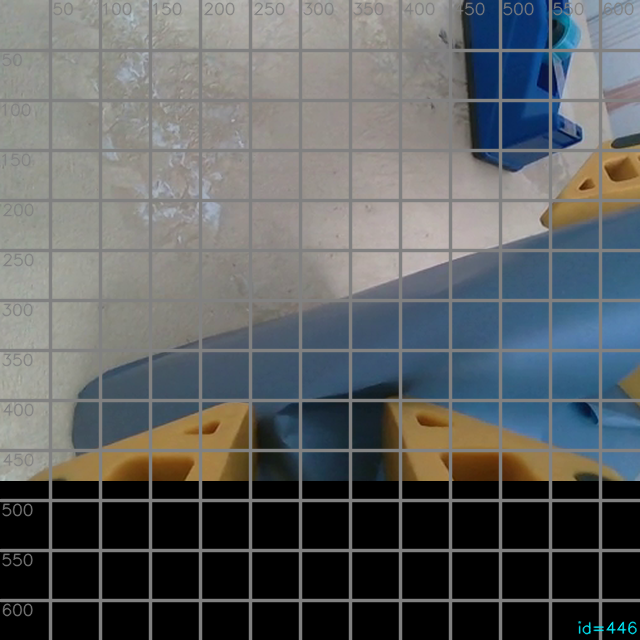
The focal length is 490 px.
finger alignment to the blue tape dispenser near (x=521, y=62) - Right by 16.2 cm, then up by 3.0 cm
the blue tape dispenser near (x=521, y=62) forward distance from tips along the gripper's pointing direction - 33.8 cm
